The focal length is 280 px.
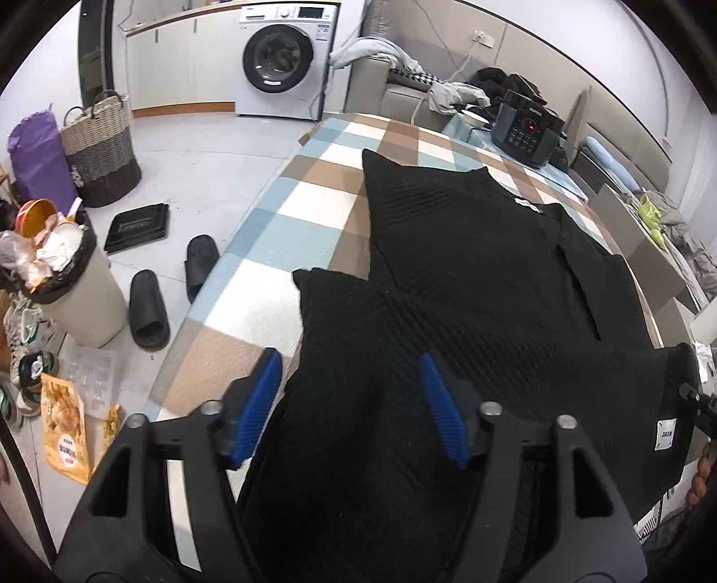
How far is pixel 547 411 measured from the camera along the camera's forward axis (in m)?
0.150

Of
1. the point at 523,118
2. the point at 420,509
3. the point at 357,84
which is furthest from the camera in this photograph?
the point at 357,84

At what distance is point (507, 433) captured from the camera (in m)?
0.059

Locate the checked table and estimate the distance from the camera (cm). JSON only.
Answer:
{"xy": [313, 215], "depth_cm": 26.4}

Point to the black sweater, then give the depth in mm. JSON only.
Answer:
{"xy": [471, 268], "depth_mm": 237}

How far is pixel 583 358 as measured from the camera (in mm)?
173

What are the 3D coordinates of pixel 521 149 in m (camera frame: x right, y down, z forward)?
(0.633, -0.492, 0.802)

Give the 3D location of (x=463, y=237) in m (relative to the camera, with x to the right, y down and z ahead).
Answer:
(0.115, -0.046, 0.267)

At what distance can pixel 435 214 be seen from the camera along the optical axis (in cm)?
28.4

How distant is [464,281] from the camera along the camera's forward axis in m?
0.225

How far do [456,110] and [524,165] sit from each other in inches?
23.23

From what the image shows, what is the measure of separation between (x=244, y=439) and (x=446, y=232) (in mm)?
254

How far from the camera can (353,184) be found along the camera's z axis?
0.312 metres

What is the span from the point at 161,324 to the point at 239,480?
2.127ft

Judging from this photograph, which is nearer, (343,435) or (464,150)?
(343,435)

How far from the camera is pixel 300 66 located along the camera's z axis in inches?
49.79

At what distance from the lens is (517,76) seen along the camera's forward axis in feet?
4.254

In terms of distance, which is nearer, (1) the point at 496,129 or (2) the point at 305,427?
(2) the point at 305,427

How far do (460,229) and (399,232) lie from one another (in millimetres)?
79
